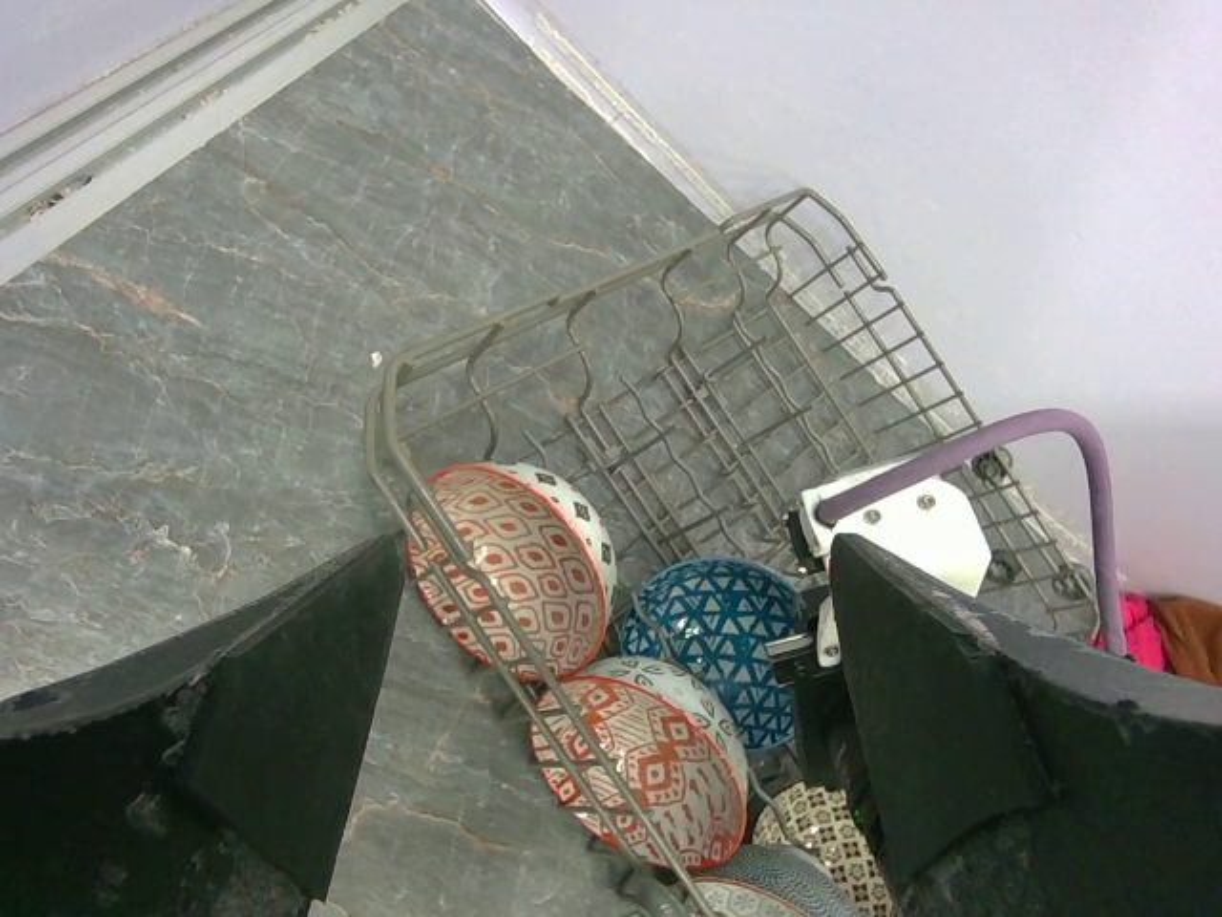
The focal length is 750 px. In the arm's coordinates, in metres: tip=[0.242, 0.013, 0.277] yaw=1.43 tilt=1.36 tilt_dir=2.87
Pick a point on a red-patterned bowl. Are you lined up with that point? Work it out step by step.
Red-patterned bowl: at (520, 535)
Spot straight below the gripper: (305, 704)
Offset right in the image ≈ 0.067 m
Offset up in the image ≈ 0.071 m
Image right, in the arm's axes = (cos(yaw), sin(yaw)) = (cos(1.43), sin(1.43)) = (0.140, 0.990)
Image up, in the arm's axes = (-sin(yaw), cos(yaw)) = (-0.990, 0.140)
Move = offset right × image right + offset up × image up = 0.067 × (0.140, 0.990) + 0.071 × (-0.990, 0.140) = (-0.061, 0.076) m
Target = tip + move = (0.242, 0.013) + (-0.061, 0.076) = (0.181, 0.089) m
Length of the move = √((-0.061)² + 0.076²) = 0.097 m
Lined up (within 0.02 m)? 0.097 ≥ 0.02, so no
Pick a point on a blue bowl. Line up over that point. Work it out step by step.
Blue bowl: at (718, 610)
Spot straight below the gripper: (305, 704)
Offset right in the image ≈ 0.191 m
Offset up in the image ≈ 0.054 m
Image right, in the arm's axes = (cos(yaw), sin(yaw)) = (cos(1.43), sin(1.43)) = (0.140, 0.990)
Image up, in the arm's axes = (-sin(yaw), cos(yaw)) = (-0.990, 0.140)
Move = offset right × image right + offset up × image up = 0.191 × (0.140, 0.990) + 0.054 × (-0.990, 0.140) = (-0.027, 0.197) m
Target = tip + move = (0.242, 0.013) + (-0.027, 0.197) = (0.215, 0.210) m
Length of the move = √((-0.027)² + 0.197²) = 0.199 m
Lined up to begin with (within 0.02 m)? 0.199 ≥ 0.02, so no
